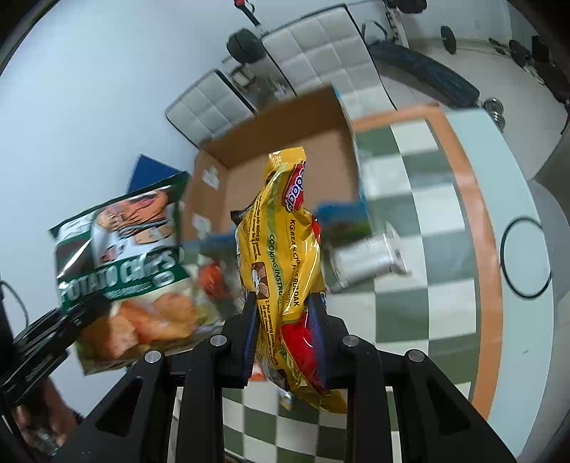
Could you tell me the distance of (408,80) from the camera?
44.22 inches

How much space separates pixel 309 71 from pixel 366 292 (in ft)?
3.065

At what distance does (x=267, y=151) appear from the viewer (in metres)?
0.497

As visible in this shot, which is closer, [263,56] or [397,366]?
[397,366]

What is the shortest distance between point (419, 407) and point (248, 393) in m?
0.411

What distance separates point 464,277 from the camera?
0.229 meters

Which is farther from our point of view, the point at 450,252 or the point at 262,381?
the point at 262,381

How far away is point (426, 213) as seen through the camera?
0.284 meters

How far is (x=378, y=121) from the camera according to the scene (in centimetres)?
36.6

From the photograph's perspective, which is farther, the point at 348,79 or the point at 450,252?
the point at 348,79

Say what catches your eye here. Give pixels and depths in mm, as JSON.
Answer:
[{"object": "silver cylinder", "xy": [367, 260], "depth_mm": 317}, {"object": "blue box", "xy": [342, 214], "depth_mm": 277}, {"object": "yellow noodle packet", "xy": [285, 242], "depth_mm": 110}, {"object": "open cardboard box", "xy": [271, 110], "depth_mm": 389}]

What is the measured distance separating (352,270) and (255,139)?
355 mm

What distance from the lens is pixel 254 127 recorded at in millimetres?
429

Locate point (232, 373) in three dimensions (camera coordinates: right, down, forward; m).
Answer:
(-0.017, 0.044, 0.063)

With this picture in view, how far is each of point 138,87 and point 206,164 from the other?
90.6cm

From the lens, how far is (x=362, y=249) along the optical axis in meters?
0.326

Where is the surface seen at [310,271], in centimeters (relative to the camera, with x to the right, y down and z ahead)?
(1.4, 1.5, 11.3)

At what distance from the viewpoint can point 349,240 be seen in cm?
33.8
